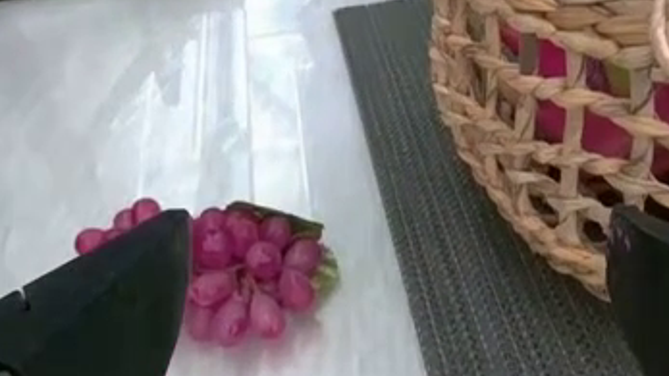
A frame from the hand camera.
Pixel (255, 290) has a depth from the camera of 31.7 cm.
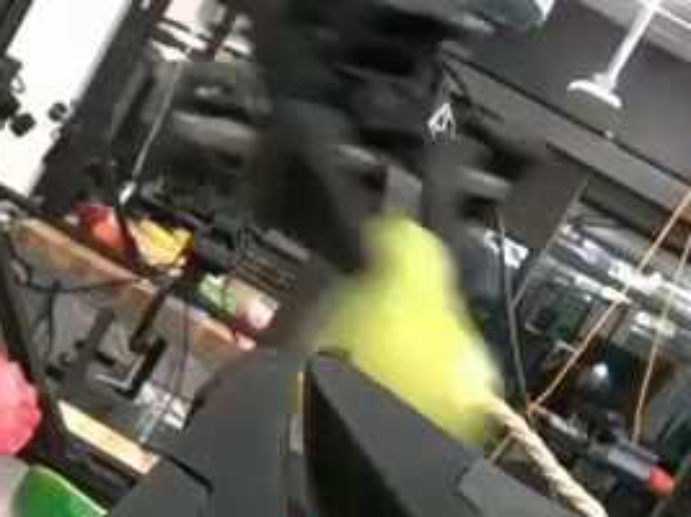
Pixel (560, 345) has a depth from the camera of 413.8 cm.
